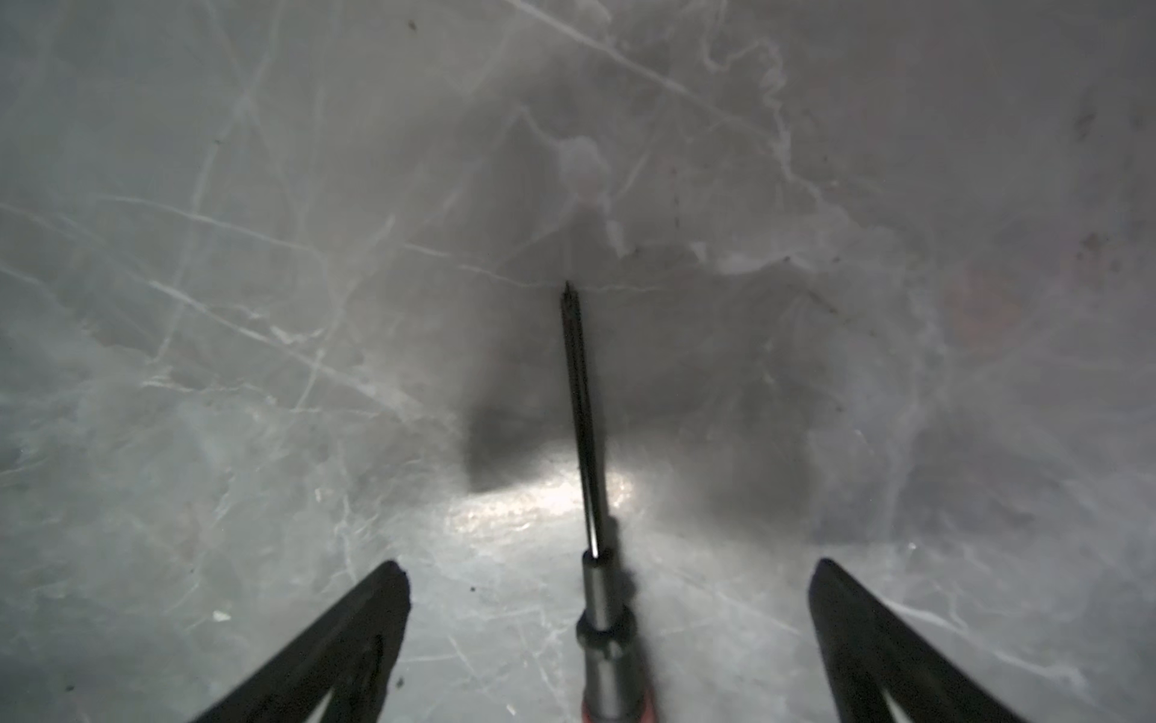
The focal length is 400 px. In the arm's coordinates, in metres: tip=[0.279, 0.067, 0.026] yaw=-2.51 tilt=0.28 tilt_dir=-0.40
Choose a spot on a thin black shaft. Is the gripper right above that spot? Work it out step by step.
Thin black shaft: pixel (572, 312)
Going straight down, the gripper lands at: (602, 544)
Gap right in the picture ≈ -0.007 m
Gap up in the picture ≈ 0.057 m
Picture right, in the arm's axes = (cos(yaw), sin(yaw)) = (cos(-2.51), sin(-2.51)) = (-0.807, -0.590)
Picture up, in the arm's axes = (-sin(yaw), cos(yaw)) = (0.590, -0.807)
Move = gap right * picture right + gap up * picture up = -0.007 * (-0.807, -0.590) + 0.057 * (0.590, -0.807) = (0.039, -0.042) m
Target = tip + move = (0.279, 0.067) + (0.039, -0.042) = (0.318, 0.025) m
Length of the move = sqrt(0.039^2 + (-0.042)^2) = 0.057 m
Lined up (within 0.02 m)? 0.057 >= 0.02, so no
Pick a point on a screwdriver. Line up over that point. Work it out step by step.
Screwdriver: pixel (616, 699)
Going straight down, the gripper lands at: (602, 544)
Gap right in the picture ≈ 0.004 m
Gap up in the picture ≈ -0.037 m
Picture right, in the arm's axes = (cos(yaw), sin(yaw)) = (cos(-2.51), sin(-2.51)) = (-0.807, -0.590)
Picture up, in the arm's axes = (-sin(yaw), cos(yaw)) = (0.590, -0.807)
Move = gap right * picture right + gap up * picture up = 0.004 * (-0.807, -0.590) + (-0.037) * (0.590, -0.807) = (-0.025, 0.027) m
Target = tip + move = (0.279, 0.067) + (-0.025, 0.027) = (0.254, 0.094) m
Length of the move = sqrt((-0.025)^2 + 0.027^2) = 0.037 m
Lined up already (within 0.02 m)? 0.037 >= 0.02, so no
